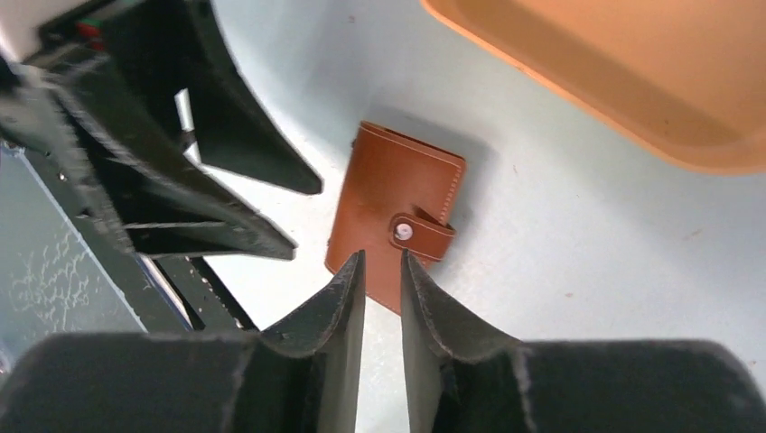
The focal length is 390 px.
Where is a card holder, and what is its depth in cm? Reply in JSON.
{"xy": [403, 180], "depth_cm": 23.2}
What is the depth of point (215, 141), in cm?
22.0
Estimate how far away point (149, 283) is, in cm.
39.6
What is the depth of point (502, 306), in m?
0.241
